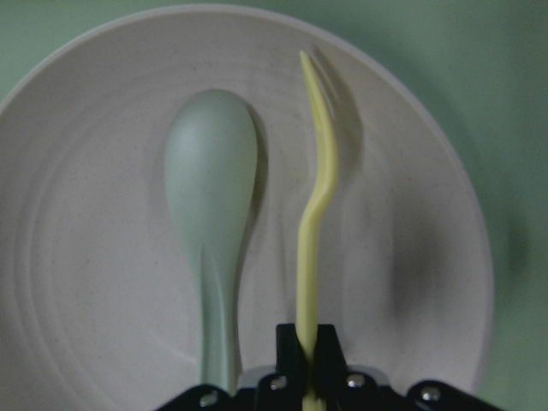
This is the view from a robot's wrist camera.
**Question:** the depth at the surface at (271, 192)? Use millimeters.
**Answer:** 156 millimeters

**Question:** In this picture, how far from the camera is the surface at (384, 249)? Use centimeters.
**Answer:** 15.2 centimeters

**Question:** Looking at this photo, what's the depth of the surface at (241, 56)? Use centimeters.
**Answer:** 14.6 centimeters

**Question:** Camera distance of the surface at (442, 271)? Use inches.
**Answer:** 5.5 inches

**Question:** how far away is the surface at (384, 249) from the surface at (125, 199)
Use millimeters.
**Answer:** 105 millimeters

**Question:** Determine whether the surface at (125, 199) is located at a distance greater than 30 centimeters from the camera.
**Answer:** no

